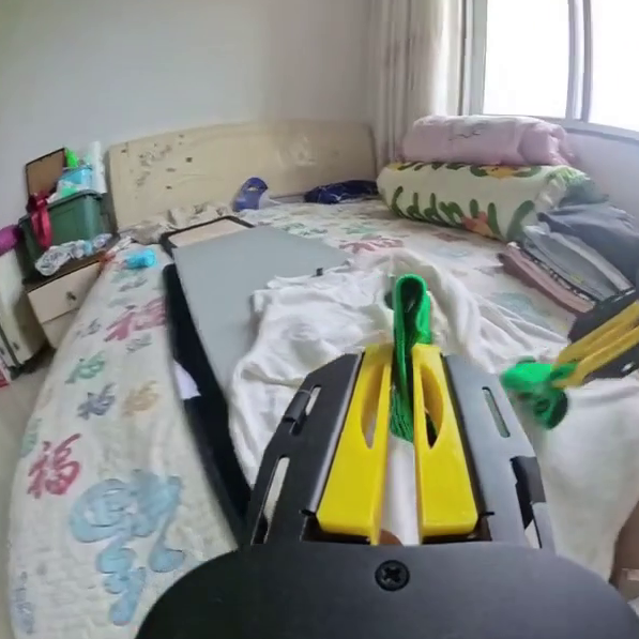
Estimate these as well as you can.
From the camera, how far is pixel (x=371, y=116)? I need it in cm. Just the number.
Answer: 349.6
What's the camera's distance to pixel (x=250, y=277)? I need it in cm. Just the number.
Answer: 125.5
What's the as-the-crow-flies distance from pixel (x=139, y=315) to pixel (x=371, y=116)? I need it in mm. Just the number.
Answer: 3797
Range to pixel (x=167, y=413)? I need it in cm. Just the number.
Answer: 61.7
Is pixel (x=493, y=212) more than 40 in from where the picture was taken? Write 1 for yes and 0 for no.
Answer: 1
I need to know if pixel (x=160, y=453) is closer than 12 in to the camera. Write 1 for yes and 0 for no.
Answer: 0
